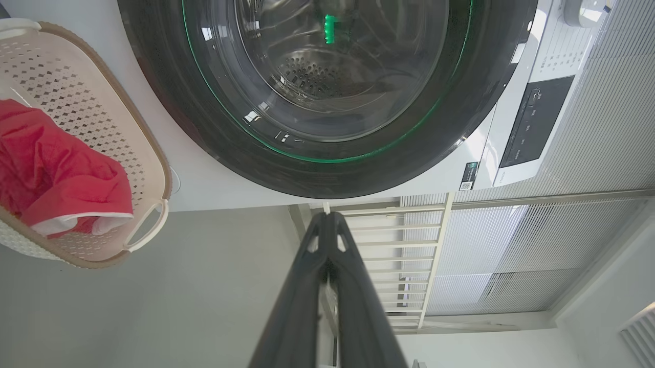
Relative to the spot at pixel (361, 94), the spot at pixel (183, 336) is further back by 11.5 in.
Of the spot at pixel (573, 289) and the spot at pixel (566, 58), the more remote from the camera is the spot at pixel (573, 289).
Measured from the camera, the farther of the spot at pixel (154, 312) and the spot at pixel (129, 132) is the spot at pixel (154, 312).
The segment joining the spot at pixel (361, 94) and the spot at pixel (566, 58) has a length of 10.9 in.
